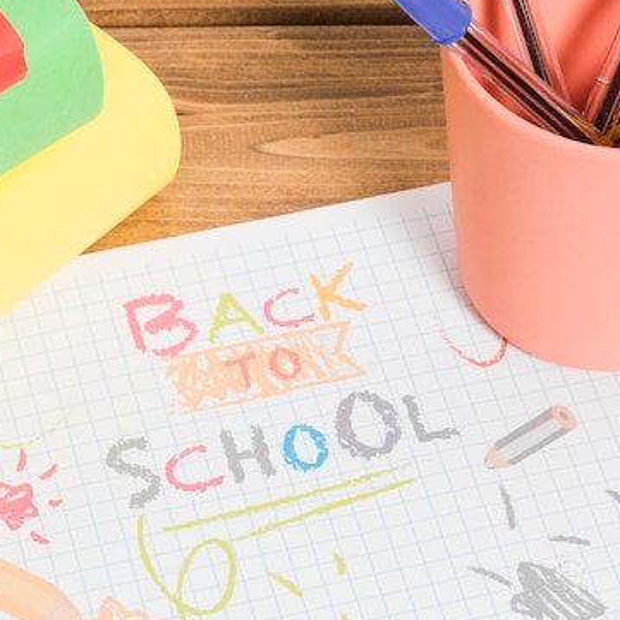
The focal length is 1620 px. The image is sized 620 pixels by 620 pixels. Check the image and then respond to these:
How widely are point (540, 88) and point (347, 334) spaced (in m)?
0.12

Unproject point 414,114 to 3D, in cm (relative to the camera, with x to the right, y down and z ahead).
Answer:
(4, -7, 61)

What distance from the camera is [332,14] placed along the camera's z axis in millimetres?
634

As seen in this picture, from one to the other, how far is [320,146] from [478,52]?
14 cm

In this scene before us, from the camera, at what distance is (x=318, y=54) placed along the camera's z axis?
626 millimetres

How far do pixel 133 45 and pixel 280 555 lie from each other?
22 cm

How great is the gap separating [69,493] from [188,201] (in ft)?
0.41

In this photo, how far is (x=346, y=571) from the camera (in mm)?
514

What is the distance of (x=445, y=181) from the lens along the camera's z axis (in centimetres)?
60

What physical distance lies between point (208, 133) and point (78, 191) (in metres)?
0.07

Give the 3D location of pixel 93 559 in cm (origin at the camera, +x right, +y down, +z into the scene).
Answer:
(-7, 8, 52)

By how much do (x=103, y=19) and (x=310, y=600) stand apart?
25 centimetres

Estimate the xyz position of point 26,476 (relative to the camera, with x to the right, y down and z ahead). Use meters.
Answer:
(-0.09, 0.06, 0.54)

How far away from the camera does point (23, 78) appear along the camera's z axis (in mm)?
523

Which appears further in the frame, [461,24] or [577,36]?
[577,36]

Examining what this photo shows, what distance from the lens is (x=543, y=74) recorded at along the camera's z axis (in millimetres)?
520

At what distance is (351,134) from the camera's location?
608 mm

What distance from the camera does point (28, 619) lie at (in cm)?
51

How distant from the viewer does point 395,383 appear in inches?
21.7

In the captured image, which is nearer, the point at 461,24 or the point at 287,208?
the point at 461,24

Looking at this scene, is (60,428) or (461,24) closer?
(461,24)
